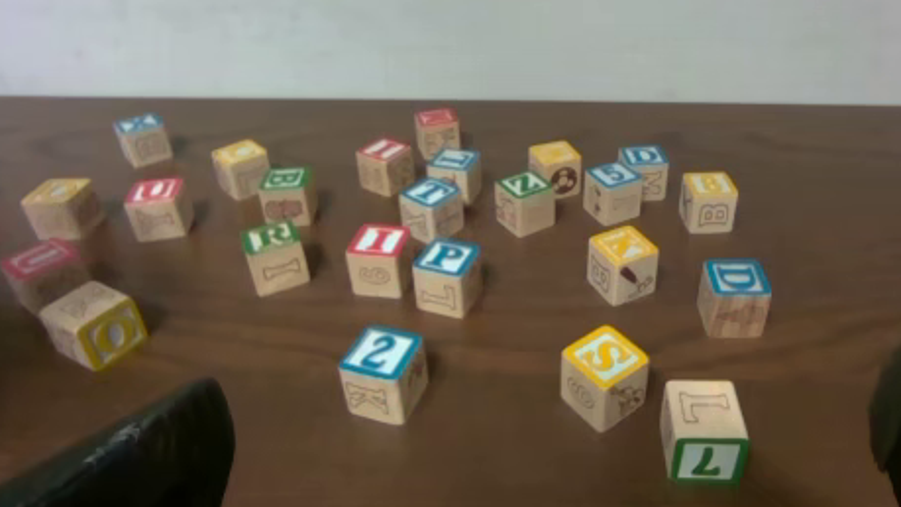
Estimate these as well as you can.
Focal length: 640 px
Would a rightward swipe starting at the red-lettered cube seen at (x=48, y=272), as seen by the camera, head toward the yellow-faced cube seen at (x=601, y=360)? Yes
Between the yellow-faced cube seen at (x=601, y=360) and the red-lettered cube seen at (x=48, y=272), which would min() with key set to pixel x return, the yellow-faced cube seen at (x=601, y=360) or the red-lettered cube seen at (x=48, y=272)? The red-lettered cube
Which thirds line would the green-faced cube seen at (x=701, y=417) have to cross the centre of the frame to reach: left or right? Left
